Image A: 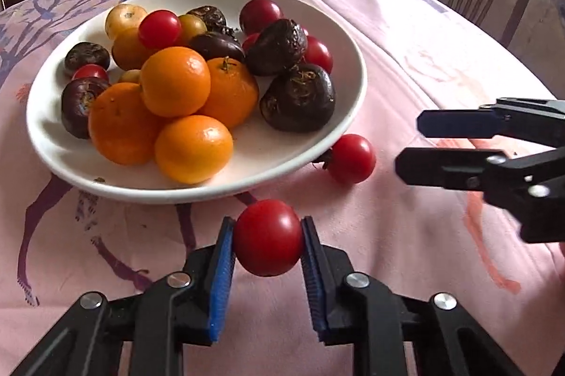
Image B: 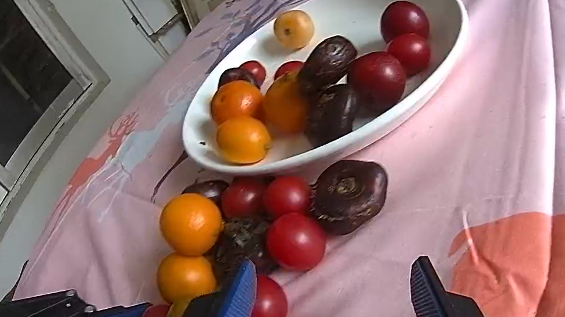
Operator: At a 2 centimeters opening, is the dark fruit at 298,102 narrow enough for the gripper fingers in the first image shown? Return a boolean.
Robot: false
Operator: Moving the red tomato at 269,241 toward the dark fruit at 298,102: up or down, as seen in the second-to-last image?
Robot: up
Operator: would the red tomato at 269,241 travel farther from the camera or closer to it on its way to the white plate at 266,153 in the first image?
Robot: farther
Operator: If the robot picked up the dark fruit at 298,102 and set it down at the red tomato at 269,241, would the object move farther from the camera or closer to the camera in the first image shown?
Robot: closer
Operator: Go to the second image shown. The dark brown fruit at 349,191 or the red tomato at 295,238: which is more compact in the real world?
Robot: the red tomato
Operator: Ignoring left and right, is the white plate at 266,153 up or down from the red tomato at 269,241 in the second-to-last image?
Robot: up
